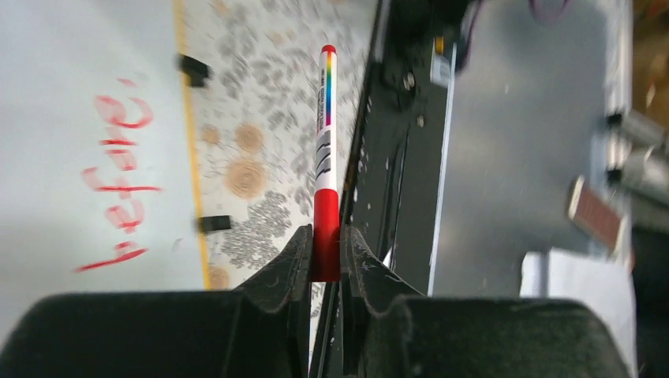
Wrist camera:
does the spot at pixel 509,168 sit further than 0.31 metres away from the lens yes
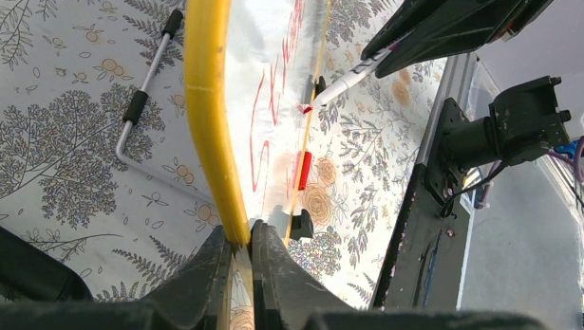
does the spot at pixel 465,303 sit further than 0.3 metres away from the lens yes
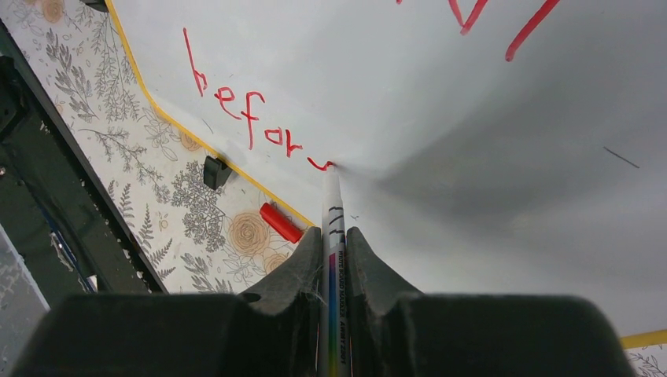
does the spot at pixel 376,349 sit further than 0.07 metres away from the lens no
